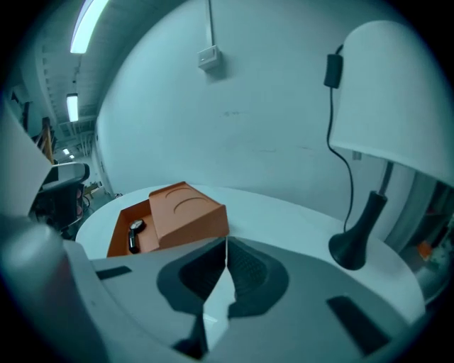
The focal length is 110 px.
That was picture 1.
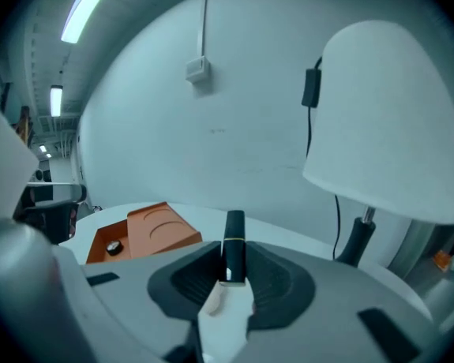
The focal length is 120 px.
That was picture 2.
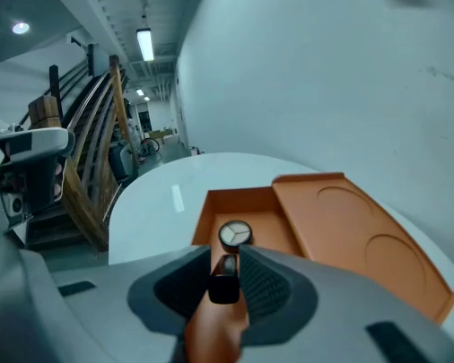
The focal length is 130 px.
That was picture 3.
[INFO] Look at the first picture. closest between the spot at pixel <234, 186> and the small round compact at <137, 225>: The small round compact at <137, 225>.
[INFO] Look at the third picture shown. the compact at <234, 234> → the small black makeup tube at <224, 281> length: 9 cm.
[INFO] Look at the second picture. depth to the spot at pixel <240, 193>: 45 cm.
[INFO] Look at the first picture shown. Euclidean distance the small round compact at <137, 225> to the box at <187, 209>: 18 cm.
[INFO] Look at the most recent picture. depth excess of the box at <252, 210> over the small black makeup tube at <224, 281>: 15 cm.
